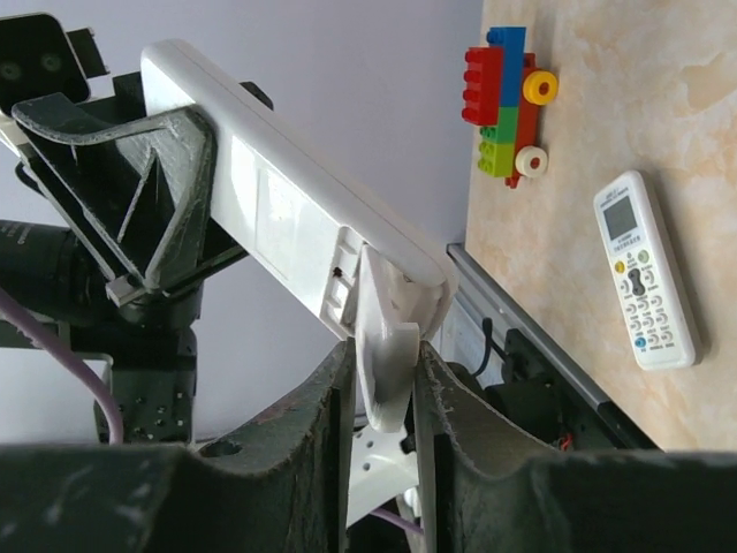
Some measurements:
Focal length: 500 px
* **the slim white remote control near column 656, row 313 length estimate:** 13 centimeters.
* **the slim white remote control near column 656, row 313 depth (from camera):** 32 centimeters.
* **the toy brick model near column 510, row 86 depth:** 43 centimeters.
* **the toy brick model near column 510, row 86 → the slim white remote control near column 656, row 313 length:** 23 centimeters.
